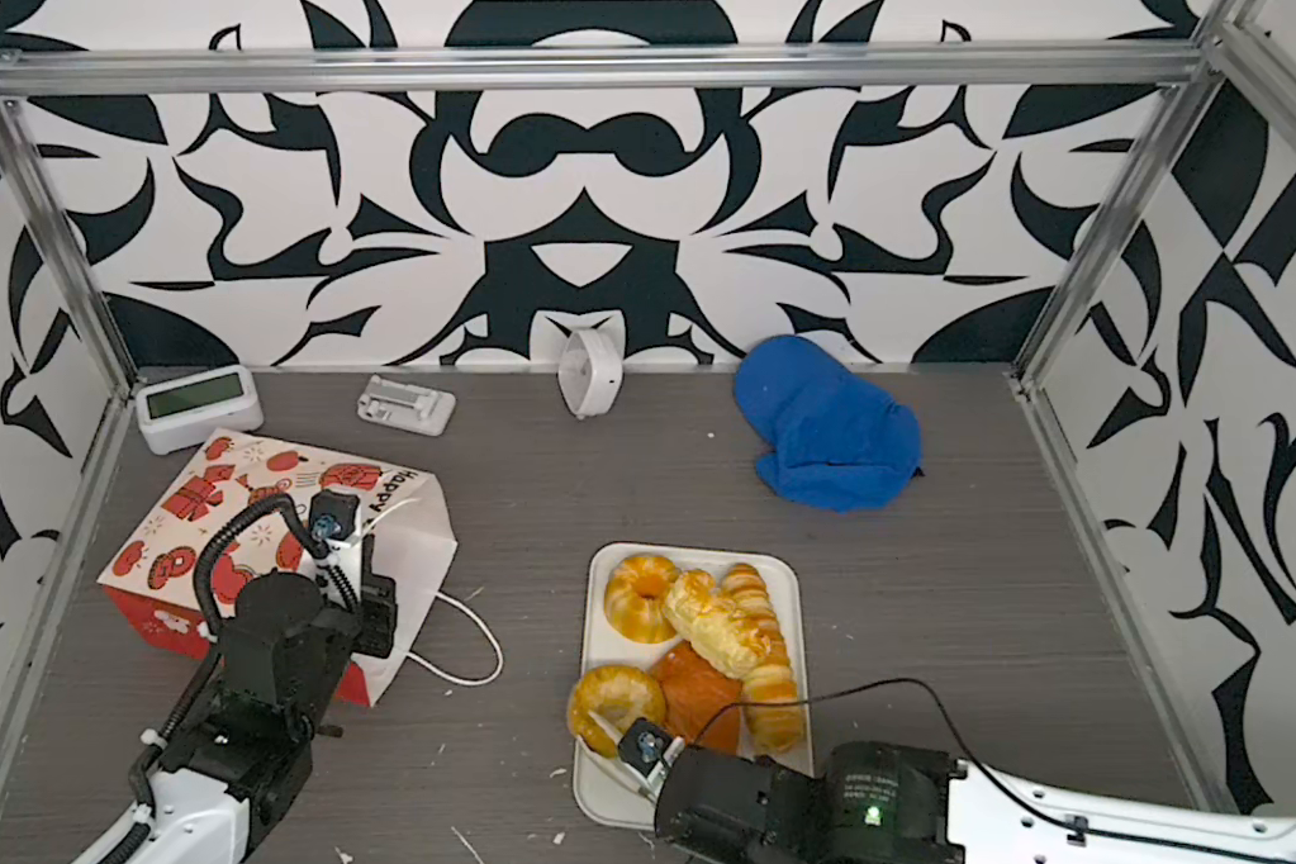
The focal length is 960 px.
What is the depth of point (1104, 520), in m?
1.13
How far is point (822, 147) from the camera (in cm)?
105.0
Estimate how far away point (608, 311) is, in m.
1.21
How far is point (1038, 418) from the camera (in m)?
1.24
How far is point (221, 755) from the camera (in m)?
0.61
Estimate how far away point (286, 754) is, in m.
0.63
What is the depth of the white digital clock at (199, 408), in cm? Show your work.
Actual span ≈ 14.1 cm
Opposite edges: (138, 423), (260, 393)
Span in the image = √((260 - 138)² + (423 - 393)²) = 126 px
Depth = focal length · actual span / span in the image = 960 · 14.1 / 126 = 107.4 cm
